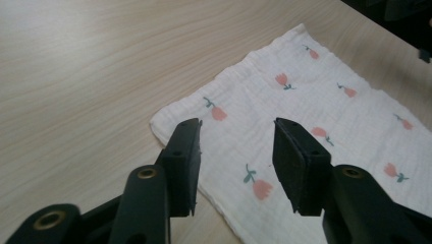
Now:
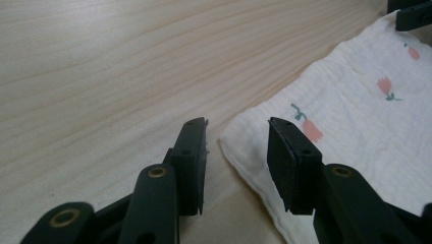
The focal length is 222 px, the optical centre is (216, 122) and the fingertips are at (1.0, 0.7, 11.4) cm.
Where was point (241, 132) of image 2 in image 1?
[164, 117]
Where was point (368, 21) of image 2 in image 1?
[278, 34]
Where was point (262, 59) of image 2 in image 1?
[186, 69]
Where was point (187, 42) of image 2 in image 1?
[131, 62]
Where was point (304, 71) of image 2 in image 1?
[217, 75]
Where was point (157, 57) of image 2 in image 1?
[108, 75]
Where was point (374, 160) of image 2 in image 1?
[263, 129]
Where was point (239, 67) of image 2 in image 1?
[168, 76]
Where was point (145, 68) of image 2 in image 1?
[99, 83]
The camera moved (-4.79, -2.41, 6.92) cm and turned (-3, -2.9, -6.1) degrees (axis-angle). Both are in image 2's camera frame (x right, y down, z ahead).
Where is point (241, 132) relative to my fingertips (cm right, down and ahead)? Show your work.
Same point in image 1: (164, 117)
Lens distortion: small
Without the rotation = (164, 117) rotated by (3, 2.9, 6.1) degrees = (177, 101)
Disparity in x = 177 - 241 = -64 px
Pixels from centre = 177 - 216 = -39 px
Depth = (focal length * move right - pixels from centre * move ahead) / disparity = (222 * (-4.79) - (-39) * 6.92) / (-64) = (-1063.38 - (-269.88)) / (-64) = -793.5 / (-64) = 12.4 cm
Right of the camera = (x - centre x) * depth / focal length = (241 - 216) * 12.4 / 222 = 1.4 cm
Down from the camera = (y - centre y) * depth / focal length = (132 - 122) * 12.4 / 222 = 0.6 cm
Offset = (right, down, depth) - fingertips = (1.4, 0.6, 12.4) - (1.0, 0.7, 11.4) = (0.4, -0.1, 1.0) cm
Between the fingers? maybe
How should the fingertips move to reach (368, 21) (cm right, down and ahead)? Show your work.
Same point in image 1: (278, 34)
Lens distortion: small
Without the rotation = (278, 34) rotated by (3, 2.9, 6.1) degrees = (302, 27)
Disparity in x = 302 - 368 = -66 px
Pixels from centre = 302 - 216 = 86 px
Depth = (focal length * move right - pixels from centre * move ahead) / disparity = (222 * (-4.79) - 86 * 6.92) / (-66) = (-1063.38 - 595.12) / (-66) = -1658.5 / (-66) = 25.1 cm
Right of the camera ≈ 17.4 cm
Down from the camera ≈ -11.6 cm
Offset = (right, down, depth) - fingertips = (17.4, -11.6, 25.1) - (1.0, 0.7, 11.4) = (16.4, -12.3, 13.7) cm
Between the fingers? no
